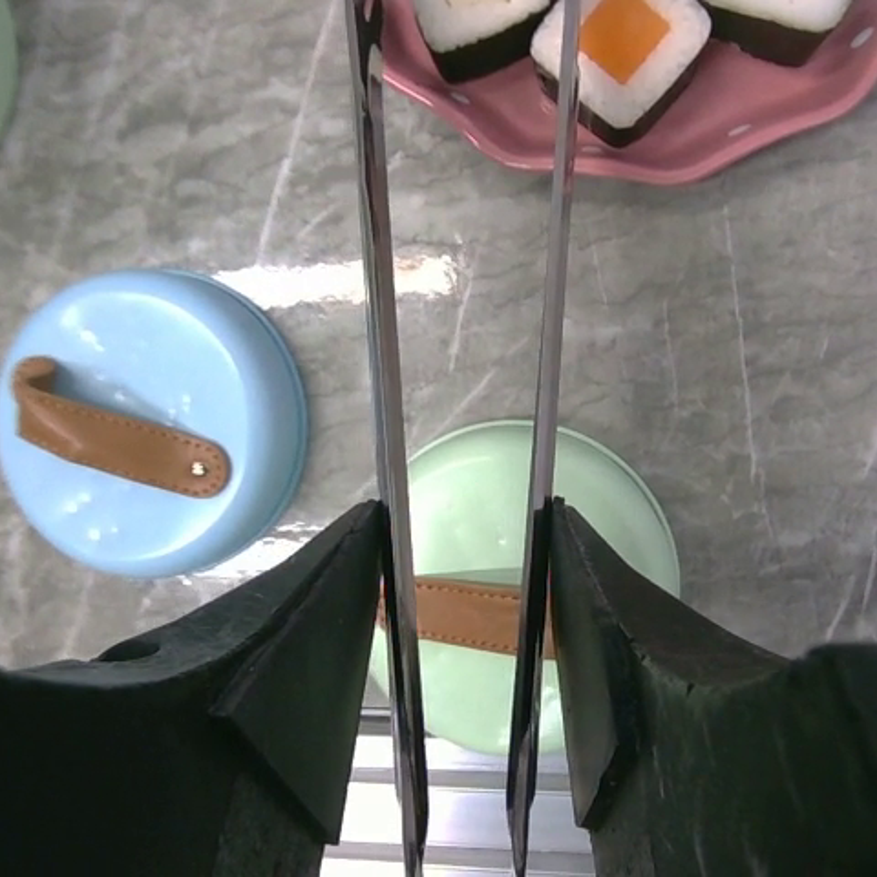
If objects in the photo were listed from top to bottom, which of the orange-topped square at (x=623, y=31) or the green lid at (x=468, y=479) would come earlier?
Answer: the orange-topped square
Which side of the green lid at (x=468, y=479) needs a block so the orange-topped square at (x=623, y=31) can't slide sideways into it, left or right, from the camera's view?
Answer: right
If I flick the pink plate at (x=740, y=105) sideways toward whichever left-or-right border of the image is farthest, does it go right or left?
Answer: left
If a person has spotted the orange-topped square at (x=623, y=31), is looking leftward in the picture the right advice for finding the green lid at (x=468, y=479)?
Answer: yes
